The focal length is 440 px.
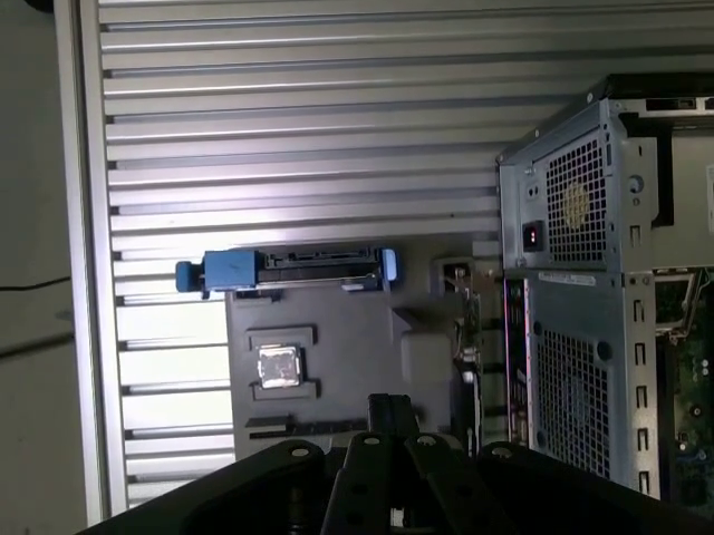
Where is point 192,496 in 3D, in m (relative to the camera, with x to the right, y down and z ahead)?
(-0.032, 0.044, 0.086)

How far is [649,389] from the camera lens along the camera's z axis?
22.3cm

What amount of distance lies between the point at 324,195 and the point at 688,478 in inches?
16.10

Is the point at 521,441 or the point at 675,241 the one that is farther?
the point at 521,441

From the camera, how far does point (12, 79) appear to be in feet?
3.723

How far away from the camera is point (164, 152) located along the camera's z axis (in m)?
0.383

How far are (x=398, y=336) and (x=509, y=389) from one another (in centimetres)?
10.7

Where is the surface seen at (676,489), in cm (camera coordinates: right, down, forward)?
(28.3, 19.3, 38.7)

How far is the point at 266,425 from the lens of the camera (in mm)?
362

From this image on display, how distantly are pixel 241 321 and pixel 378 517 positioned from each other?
31.8 centimetres

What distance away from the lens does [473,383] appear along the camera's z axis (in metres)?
0.314

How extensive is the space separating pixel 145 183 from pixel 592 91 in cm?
34.7

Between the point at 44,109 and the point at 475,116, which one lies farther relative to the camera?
the point at 44,109

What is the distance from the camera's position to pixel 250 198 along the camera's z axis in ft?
1.265

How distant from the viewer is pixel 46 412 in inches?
45.45

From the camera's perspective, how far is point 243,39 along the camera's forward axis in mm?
383

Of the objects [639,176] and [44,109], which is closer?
[639,176]

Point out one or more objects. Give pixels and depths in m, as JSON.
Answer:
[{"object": "flat grey plastic parts holder", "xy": [336, 323], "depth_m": 0.381}]
